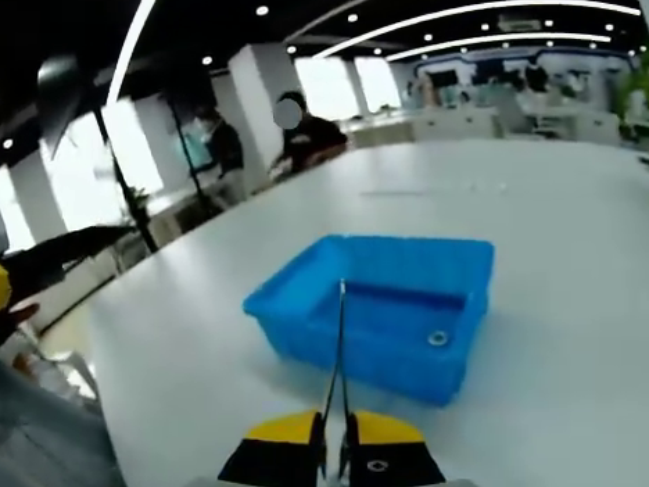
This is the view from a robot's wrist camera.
How far is the surface at <344, 107> from me, looking through this camera?
Options: 5123 millimetres | 2364 millimetres | 24066 millimetres | 11104 millimetres
5123 millimetres
How far is the surface at <462, 118> from me, looking through this camera?
Options: 2203 millimetres | 1270 millimetres
2203 millimetres
How far is the surface at <459, 304> from me, looking through this camera?
Options: 155 millimetres | 108 millimetres | 222 millimetres
222 millimetres
How far is the surface at <207, 240> from me, looking through this camera?
Options: 305 millimetres | 70 millimetres | 146 millimetres | 640 millimetres
640 millimetres
How far is the surface at <436, 418> from me, looking through this camera?
Options: 143 millimetres | 243 millimetres | 85 millimetres
143 millimetres
How far is the surface at <580, 257> from me, looking through this camera?
Options: 330 millimetres | 498 millimetres | 219 millimetres
219 millimetres
What's the distance from my viewpoint to the surface at <271, 239>?
Options: 286 millimetres | 508 millimetres | 161 millimetres | 902 millimetres
508 millimetres
how far apart the surface at <344, 107> and the surface at <271, 239>
Options: 2429 millimetres | 5304 millimetres | 510 millimetres | 1113 millimetres
5304 millimetres
